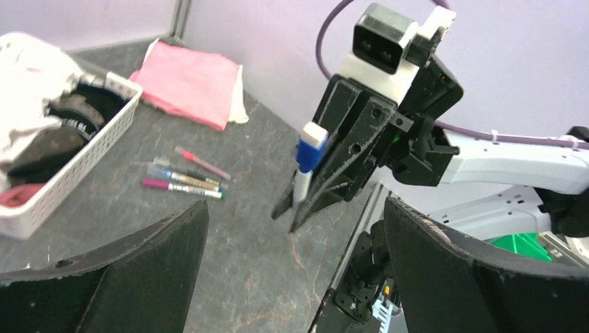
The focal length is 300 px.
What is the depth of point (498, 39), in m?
0.57
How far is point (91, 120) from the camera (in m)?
0.45
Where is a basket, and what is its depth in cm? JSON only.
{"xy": [23, 218], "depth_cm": 34.3}
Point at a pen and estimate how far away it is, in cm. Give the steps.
Position in the image: (150, 183)
Edges: (142, 181), (223, 196)
Apparent size = sqrt((223 - 142)**2 + (196 - 181)**2) = 82 px
Physical size ~ 13.9 cm
Depth = focal length * physical size / apparent size = 300 * 13.9 / 82 = 50.9 cm
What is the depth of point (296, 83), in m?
0.80
